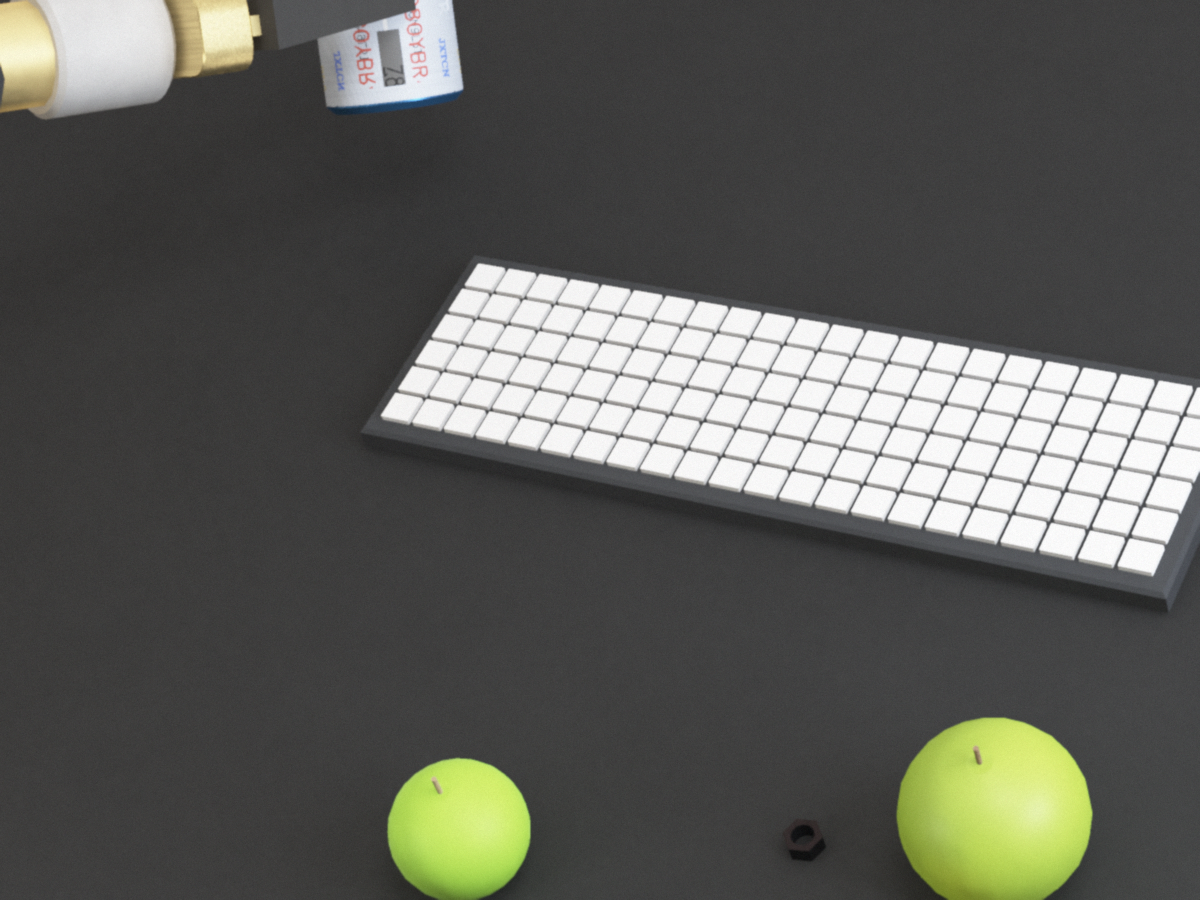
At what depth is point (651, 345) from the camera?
5.061 feet

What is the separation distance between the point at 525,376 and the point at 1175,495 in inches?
13.62

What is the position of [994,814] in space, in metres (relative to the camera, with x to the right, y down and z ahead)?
(0.161, 0.148, 1.237)

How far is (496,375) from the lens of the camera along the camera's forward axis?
155.6 cm

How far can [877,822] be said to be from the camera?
1.334 metres

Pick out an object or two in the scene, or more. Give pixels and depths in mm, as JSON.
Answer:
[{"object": "keyboard", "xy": [812, 427], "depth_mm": 1480}]

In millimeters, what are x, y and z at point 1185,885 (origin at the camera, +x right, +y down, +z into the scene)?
(245, 183, 1273)

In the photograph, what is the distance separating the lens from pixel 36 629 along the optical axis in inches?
60.73

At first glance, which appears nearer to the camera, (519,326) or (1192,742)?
(1192,742)

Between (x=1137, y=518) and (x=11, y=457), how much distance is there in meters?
0.613

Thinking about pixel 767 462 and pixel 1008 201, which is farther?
pixel 1008 201

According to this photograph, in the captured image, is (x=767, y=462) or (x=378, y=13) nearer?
(x=767, y=462)

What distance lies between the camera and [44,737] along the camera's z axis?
4.895 ft

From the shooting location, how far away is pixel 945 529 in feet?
4.635

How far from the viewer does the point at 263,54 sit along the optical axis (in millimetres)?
1814

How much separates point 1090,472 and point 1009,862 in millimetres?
244

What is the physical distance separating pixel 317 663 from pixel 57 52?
325 mm

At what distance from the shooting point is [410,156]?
1.717 metres
